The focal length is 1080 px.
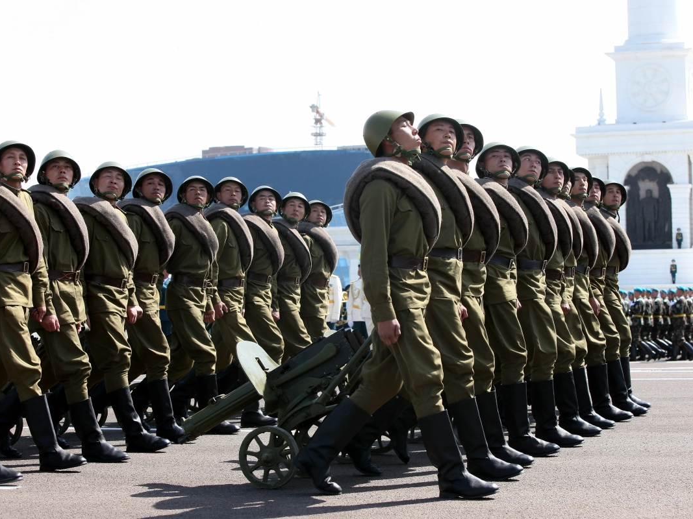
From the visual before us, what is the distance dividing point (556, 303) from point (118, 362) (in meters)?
3.32

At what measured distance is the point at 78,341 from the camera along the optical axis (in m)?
7.22

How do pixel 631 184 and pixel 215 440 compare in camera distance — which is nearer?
pixel 215 440

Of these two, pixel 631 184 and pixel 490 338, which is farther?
pixel 631 184

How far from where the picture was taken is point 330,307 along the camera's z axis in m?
16.9

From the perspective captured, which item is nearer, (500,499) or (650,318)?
(500,499)

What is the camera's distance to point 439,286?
6055 mm

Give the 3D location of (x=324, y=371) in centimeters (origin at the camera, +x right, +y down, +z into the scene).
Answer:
(-14, 70, 676)

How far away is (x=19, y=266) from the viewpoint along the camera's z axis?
22.3 ft

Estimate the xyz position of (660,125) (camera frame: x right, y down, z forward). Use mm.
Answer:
(14000, -5985, 48044)

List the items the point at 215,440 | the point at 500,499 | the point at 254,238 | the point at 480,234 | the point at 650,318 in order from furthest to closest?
the point at 650,318 > the point at 254,238 > the point at 215,440 > the point at 480,234 > the point at 500,499

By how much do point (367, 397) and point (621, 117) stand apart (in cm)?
4619

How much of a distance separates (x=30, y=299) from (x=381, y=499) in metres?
2.64

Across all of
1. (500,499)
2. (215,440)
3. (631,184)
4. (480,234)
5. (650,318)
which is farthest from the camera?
(631,184)

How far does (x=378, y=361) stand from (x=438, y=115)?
5.34 feet

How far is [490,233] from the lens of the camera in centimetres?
686

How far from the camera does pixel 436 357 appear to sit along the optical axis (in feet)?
18.8

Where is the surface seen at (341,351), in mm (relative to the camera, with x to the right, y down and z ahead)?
(-33, 587, 6848)

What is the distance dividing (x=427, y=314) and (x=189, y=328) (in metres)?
3.23

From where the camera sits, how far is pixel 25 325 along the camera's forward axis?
264 inches

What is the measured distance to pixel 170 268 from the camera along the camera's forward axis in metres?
9.02

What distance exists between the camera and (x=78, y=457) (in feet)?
22.6

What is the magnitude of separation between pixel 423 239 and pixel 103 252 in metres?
2.87
